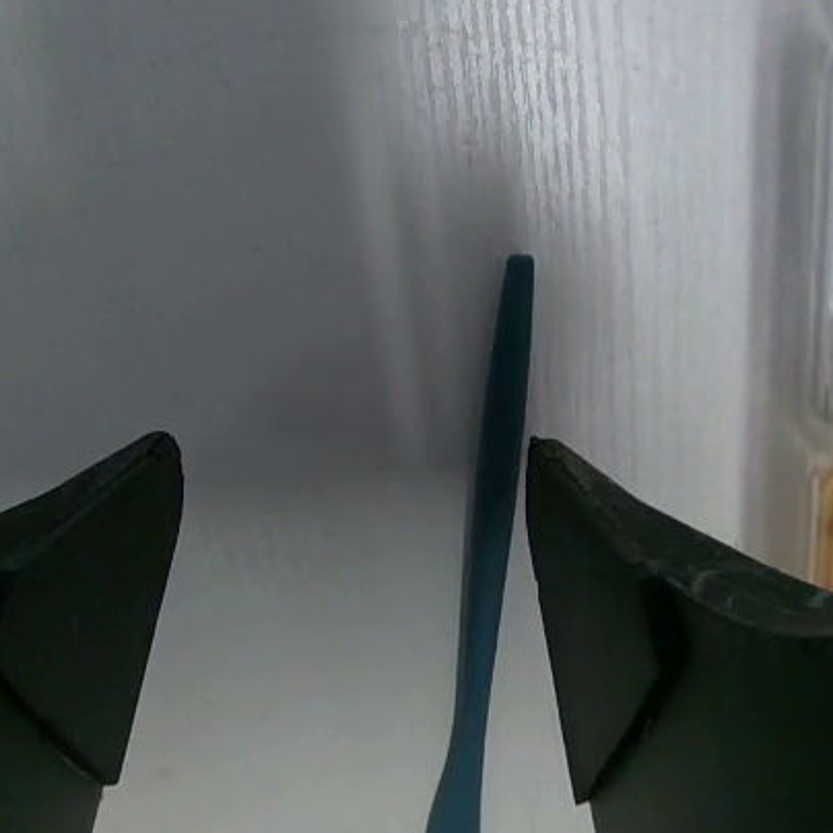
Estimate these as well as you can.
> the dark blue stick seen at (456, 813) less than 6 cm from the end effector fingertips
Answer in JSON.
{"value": false}
